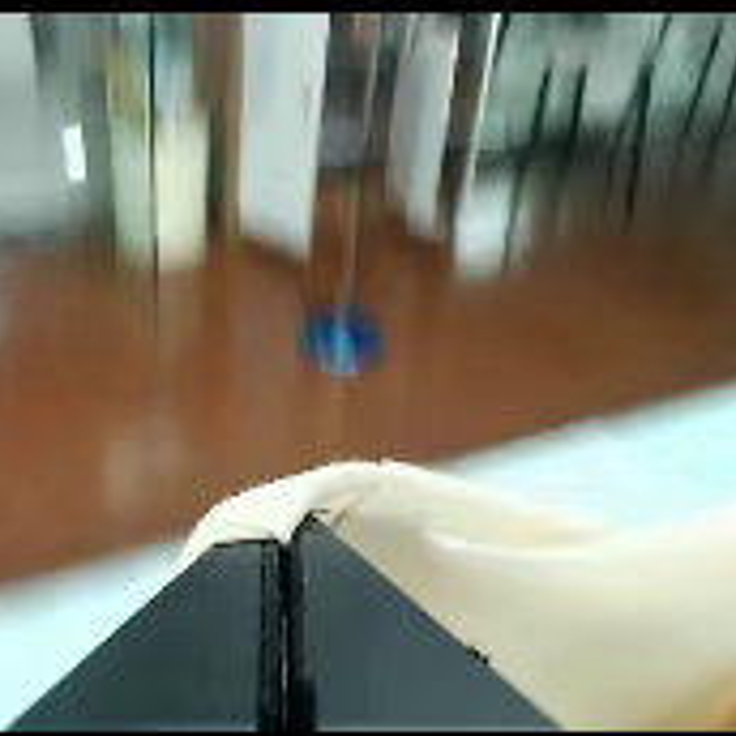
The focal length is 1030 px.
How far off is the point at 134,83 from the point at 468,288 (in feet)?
3.382

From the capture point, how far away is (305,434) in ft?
7.210

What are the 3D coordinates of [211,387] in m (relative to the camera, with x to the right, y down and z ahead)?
(-0.350, 0.043, 2.293)

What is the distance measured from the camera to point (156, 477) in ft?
6.613

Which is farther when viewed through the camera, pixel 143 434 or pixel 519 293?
pixel 519 293

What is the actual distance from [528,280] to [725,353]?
553 millimetres

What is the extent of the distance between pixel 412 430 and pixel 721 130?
2098mm

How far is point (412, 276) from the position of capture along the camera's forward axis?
284.8 centimetres

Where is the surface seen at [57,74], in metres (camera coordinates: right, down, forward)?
(-0.768, -0.728, 2.516)

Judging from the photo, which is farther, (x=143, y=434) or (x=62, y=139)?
(x=62, y=139)

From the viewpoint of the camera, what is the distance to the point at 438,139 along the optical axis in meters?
2.923

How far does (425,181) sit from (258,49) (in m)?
0.771

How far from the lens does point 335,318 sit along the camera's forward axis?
2.605 metres

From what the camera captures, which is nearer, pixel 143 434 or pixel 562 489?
pixel 562 489

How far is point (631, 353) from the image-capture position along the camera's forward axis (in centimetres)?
267.5

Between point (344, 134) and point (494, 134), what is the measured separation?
62.2cm

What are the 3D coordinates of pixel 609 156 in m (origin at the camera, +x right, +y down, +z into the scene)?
(0.807, -0.710, 3.522)

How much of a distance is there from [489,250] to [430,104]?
1.511ft

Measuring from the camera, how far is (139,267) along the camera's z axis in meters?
2.700

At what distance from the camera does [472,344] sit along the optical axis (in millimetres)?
2602

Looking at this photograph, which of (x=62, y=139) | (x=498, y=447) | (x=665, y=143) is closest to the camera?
(x=498, y=447)

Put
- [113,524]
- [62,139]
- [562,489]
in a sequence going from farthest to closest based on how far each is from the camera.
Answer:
[62,139] > [113,524] > [562,489]

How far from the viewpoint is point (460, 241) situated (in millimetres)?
3063
